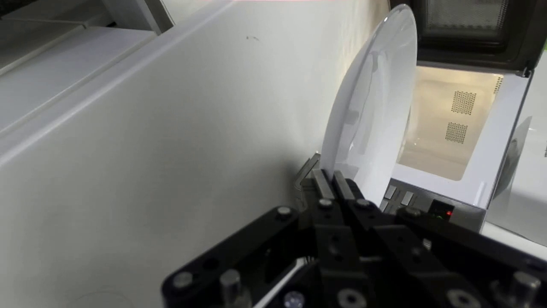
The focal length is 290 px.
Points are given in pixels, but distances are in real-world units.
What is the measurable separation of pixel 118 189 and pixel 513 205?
2.281 feet

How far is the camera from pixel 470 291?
7.3 centimetres

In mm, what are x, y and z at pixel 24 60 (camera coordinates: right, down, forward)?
(-308, -117, 368)

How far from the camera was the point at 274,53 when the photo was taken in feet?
1.178

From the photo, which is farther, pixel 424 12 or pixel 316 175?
pixel 424 12

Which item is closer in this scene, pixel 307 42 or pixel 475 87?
pixel 307 42

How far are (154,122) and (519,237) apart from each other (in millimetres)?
737

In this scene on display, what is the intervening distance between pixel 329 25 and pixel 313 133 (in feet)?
0.555

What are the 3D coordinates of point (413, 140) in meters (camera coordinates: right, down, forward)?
(0.384, -0.035, 0.781)

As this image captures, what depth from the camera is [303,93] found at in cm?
43.4

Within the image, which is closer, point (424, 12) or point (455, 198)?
point (455, 198)

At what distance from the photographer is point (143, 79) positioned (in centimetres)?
24.4

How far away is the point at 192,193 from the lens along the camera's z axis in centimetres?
32.1

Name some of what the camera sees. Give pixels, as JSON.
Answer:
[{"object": "plate", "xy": [374, 107]}]

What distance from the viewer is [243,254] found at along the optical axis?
95 mm

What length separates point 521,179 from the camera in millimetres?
560

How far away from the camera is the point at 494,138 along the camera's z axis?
452 millimetres

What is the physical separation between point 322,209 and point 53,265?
23.0 cm
